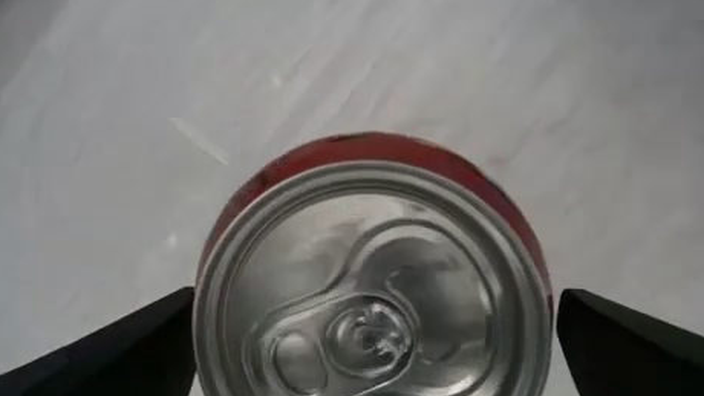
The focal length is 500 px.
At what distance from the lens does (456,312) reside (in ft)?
0.303

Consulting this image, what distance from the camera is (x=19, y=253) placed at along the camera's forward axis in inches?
7.90

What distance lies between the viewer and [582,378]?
95 mm

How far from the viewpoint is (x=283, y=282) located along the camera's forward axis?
0.302 feet

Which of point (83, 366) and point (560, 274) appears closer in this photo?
point (83, 366)

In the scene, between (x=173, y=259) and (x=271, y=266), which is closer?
(x=271, y=266)

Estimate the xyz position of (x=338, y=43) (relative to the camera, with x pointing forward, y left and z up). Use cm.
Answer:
(19.4, 0.5, 5.9)

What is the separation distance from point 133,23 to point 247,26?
46mm

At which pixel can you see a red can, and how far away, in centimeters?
(374,327), 9.2 centimeters

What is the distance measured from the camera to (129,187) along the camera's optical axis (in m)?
0.198

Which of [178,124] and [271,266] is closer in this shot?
[271,266]

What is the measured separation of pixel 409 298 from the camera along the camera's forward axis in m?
0.092

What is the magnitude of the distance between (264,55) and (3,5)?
0.365ft

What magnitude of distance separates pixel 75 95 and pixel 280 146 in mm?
88

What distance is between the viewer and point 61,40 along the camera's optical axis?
19.7 cm

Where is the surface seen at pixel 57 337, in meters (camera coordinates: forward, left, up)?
(0.201, 0.127, -0.060)

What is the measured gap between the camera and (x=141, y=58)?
19.6cm

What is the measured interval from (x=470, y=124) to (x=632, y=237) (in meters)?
0.074
